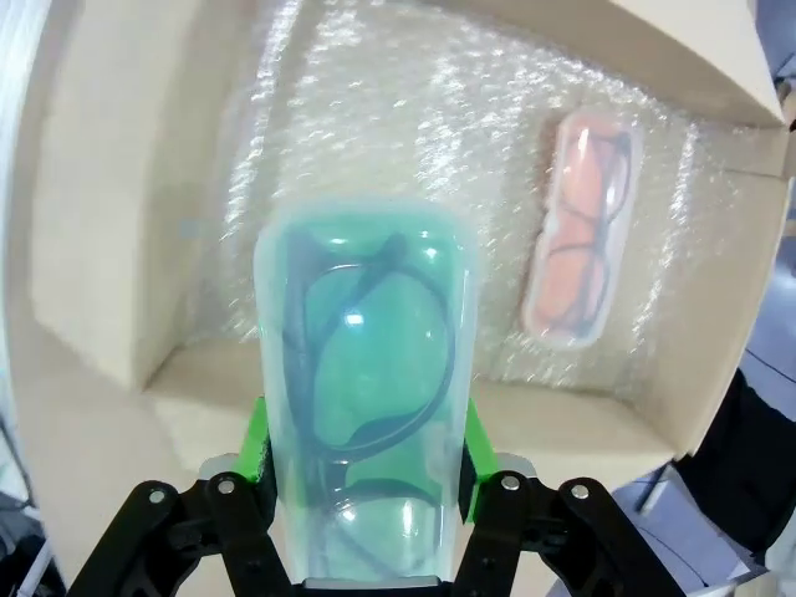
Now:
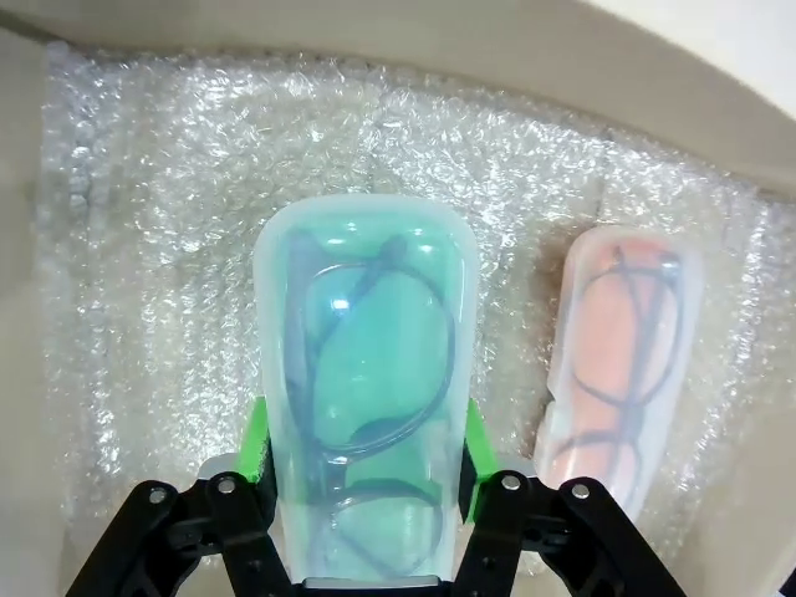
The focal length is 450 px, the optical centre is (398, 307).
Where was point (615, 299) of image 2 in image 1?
[589, 151]
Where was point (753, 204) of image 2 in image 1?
[685, 120]
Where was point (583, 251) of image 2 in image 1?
[571, 122]
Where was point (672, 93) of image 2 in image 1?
[620, 34]
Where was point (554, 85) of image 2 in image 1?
[558, 26]
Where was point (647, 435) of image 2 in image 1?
[613, 247]
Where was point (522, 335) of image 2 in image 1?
[533, 173]
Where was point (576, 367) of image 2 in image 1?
[566, 189]
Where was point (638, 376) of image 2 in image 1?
[605, 202]
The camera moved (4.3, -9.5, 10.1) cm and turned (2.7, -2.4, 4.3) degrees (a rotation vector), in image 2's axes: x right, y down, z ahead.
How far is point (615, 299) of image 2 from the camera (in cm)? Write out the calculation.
In image 1: (589, 151)
Lens distortion: too large to triangulate
Estimated depth ≈ 16.1 cm
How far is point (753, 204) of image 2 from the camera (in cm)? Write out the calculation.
In image 1: (685, 120)
Lens distortion: too large to triangulate
Estimated depth ≈ 17.0 cm
